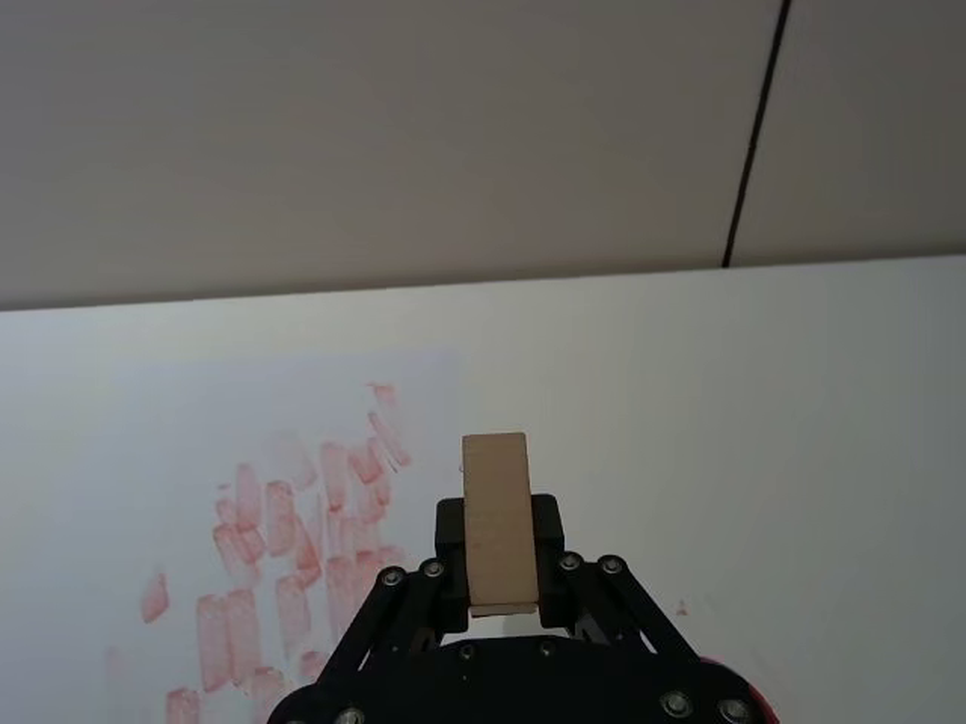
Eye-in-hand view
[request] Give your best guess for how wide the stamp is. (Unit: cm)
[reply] roughly 1.9 cm
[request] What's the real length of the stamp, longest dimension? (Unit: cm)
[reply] It's 4.8 cm long.
